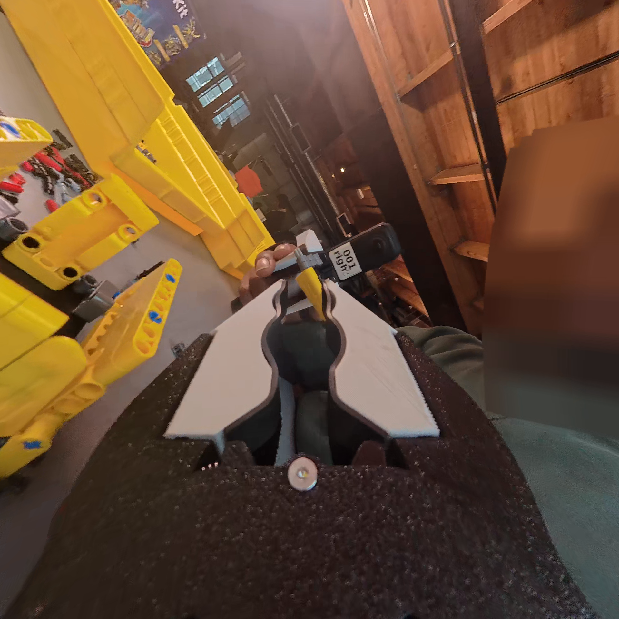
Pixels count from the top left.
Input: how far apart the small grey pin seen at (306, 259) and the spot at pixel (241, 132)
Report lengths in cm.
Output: 559.7 centimetres
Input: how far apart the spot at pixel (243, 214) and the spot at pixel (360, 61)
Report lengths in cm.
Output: 435.7 centimetres
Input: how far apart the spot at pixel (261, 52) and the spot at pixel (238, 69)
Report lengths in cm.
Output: 49.7 centimetres
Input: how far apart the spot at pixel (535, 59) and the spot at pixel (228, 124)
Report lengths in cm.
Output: 389.7 centimetres
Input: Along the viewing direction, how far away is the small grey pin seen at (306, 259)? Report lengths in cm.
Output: 17.1 centimetres
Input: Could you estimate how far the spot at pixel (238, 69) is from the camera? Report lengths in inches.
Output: 164.2 inches
